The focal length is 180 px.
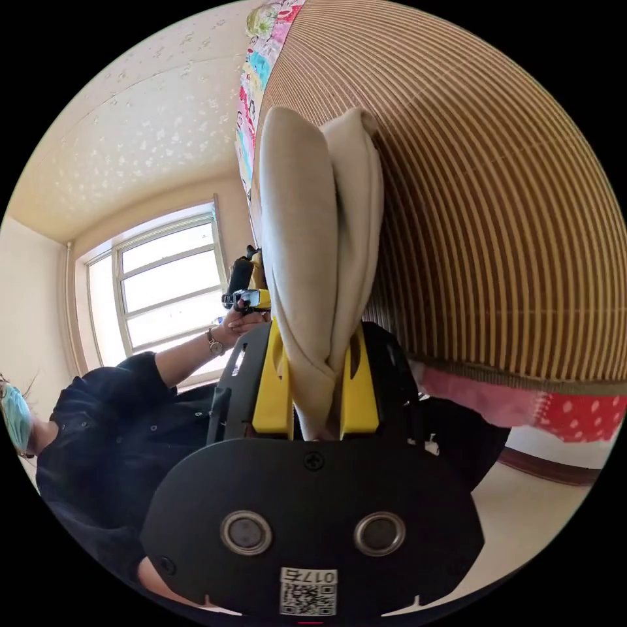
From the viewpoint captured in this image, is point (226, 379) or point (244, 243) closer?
point (226, 379)

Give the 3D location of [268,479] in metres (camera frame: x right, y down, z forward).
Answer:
(-0.013, 0.045, 0.039)

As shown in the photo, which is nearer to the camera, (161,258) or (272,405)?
(272,405)

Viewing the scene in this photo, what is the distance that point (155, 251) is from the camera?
1.360m

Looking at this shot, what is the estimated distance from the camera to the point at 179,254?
142.5cm

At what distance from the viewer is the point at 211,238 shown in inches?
60.43

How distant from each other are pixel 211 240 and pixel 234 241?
40.2 centimetres

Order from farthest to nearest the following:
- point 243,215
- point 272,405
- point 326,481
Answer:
point 243,215
point 272,405
point 326,481

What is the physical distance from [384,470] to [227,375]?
7.3 centimetres

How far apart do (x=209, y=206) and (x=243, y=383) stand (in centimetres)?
190.0

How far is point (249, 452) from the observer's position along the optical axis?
0.045 metres

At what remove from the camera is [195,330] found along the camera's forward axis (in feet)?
4.901

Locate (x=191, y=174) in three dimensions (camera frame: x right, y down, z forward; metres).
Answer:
(-1.059, -1.256, 1.056)

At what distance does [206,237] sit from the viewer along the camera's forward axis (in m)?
1.518

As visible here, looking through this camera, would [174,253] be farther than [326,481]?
Yes

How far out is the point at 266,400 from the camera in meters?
0.068

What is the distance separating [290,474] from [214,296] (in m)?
1.779

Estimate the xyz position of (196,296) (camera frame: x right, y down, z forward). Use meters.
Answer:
(-1.094, -0.216, 1.482)

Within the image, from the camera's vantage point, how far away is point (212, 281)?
5.044 ft

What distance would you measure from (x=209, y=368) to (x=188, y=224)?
1417mm

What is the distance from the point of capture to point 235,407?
6.5 cm

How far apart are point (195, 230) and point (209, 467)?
2066 millimetres

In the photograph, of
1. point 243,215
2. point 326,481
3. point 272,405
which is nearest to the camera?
point 326,481
